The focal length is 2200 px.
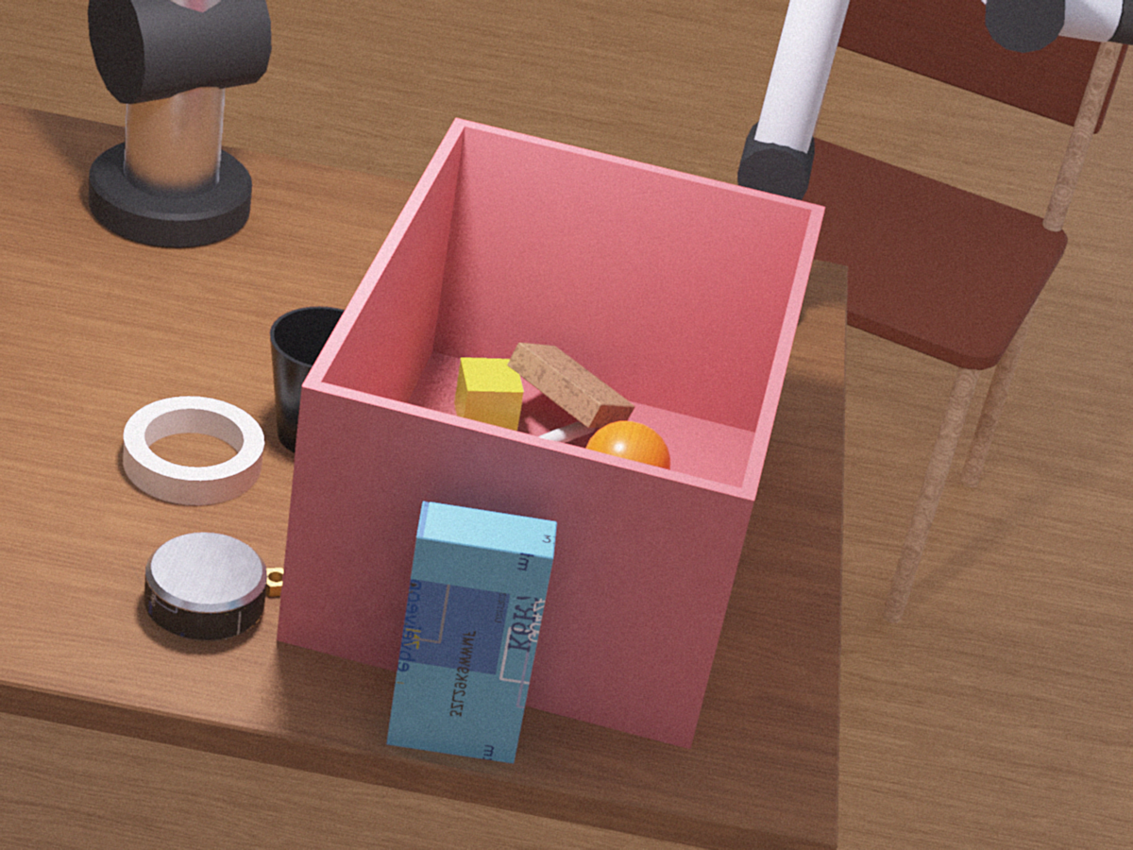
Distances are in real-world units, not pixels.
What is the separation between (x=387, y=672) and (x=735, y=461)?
399mm

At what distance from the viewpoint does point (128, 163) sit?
1.937m

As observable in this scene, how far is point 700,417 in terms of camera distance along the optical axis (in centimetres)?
184.2

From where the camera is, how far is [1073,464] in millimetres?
3462

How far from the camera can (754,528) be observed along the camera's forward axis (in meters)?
1.737

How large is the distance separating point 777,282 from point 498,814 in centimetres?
110.8

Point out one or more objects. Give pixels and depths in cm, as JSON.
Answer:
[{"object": "box", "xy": [569, 385], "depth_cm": 174.7}]

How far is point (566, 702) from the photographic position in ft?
4.995

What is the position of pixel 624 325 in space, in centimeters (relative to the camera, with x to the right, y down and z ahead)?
(4.8, -8.2, 180.7)

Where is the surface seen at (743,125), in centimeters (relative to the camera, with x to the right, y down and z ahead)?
(34.0, -57.6, 422.6)

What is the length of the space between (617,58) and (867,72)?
20.84 inches

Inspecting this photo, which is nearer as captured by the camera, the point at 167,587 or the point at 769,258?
the point at 167,587

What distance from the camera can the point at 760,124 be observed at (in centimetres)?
188.0

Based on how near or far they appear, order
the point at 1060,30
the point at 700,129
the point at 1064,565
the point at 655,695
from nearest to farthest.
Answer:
1. the point at 655,695
2. the point at 1060,30
3. the point at 1064,565
4. the point at 700,129

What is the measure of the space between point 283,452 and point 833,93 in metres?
2.859

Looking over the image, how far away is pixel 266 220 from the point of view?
6.551 feet

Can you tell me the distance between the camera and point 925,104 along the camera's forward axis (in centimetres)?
442.1

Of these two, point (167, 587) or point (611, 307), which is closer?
point (167, 587)
